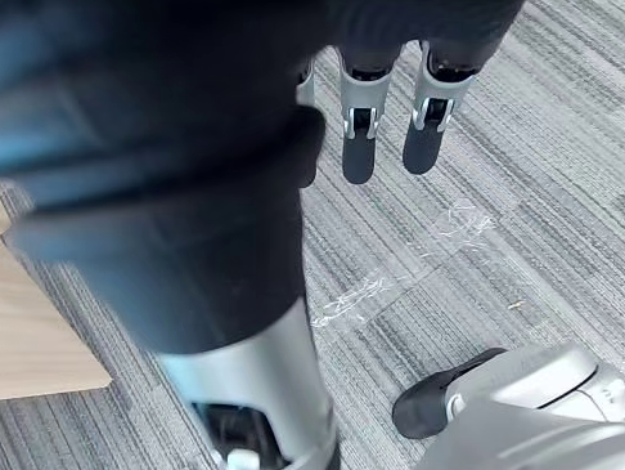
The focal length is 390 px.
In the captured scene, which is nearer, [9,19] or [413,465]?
[9,19]

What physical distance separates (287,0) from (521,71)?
2.355 ft

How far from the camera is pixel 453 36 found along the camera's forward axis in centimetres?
8.8

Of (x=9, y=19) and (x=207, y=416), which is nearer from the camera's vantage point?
(x=9, y=19)

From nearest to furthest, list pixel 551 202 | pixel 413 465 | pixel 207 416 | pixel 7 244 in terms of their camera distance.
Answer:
pixel 207 416
pixel 413 465
pixel 551 202
pixel 7 244

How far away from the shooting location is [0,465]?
0.639 meters

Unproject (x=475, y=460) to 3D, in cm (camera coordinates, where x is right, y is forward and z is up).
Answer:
(7.0, 16.1, -9.7)

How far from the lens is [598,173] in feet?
1.867

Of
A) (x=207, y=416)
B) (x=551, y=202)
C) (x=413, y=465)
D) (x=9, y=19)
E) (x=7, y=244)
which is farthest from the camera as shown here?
(x=7, y=244)

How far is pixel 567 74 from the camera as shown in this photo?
624 mm

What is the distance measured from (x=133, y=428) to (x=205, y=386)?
67.3cm

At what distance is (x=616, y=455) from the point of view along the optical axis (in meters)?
0.115

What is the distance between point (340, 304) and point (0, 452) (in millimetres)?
643

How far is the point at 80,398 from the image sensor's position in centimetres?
64.0

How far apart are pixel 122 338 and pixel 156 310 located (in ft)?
2.276

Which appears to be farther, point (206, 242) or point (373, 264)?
point (373, 264)

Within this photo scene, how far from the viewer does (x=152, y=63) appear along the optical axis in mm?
43

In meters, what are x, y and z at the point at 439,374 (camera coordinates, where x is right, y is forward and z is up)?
(0.175, 0.527, -0.193)

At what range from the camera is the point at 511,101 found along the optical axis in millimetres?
630

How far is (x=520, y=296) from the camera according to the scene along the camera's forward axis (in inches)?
21.27

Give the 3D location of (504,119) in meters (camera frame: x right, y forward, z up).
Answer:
(0.300, 0.623, 0.179)

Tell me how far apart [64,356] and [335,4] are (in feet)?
2.111

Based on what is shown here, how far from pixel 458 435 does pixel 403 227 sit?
0.436 metres
